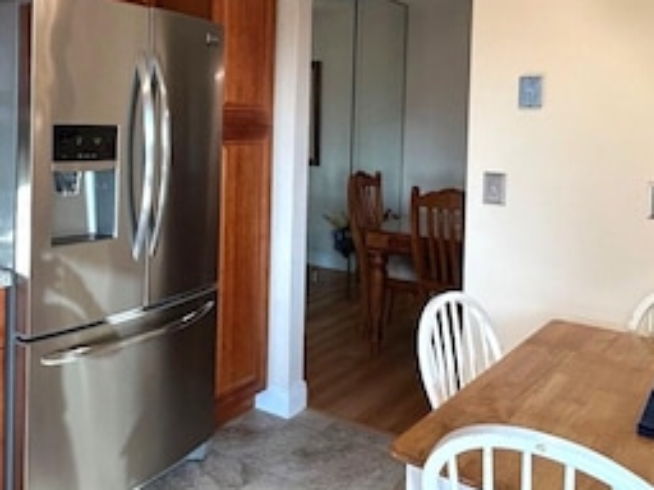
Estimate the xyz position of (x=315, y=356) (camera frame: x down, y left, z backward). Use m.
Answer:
(0.64, 0.11, -4.18)

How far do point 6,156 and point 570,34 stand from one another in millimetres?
2051

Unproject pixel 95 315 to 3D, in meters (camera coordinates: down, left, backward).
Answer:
(0.23, 0.81, -2.24)

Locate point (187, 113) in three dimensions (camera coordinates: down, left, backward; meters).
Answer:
(-0.52, 0.56, -2.48)

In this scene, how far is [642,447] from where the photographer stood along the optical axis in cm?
155

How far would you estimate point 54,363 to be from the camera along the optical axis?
2121 millimetres

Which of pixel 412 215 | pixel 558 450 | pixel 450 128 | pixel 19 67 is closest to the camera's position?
pixel 558 450

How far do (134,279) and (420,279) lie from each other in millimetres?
2148

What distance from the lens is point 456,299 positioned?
2.19 meters

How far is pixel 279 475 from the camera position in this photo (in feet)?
9.32

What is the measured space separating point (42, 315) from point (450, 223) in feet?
8.26

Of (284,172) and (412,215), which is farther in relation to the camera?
(412,215)

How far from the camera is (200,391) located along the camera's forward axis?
2799 mm

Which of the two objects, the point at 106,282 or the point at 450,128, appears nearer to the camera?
the point at 106,282

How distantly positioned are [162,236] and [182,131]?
1.35 feet

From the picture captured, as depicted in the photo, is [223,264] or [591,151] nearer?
[591,151]

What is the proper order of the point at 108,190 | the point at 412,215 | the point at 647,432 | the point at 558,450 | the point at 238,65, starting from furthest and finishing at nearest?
the point at 412,215 → the point at 238,65 → the point at 108,190 → the point at 647,432 → the point at 558,450

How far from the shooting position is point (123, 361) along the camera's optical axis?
236 centimetres

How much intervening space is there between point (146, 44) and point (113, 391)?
124 cm

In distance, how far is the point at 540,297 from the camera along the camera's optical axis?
2714 mm

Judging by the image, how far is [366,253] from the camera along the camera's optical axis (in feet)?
14.4

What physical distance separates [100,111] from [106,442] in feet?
3.78

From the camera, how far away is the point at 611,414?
5.57 ft
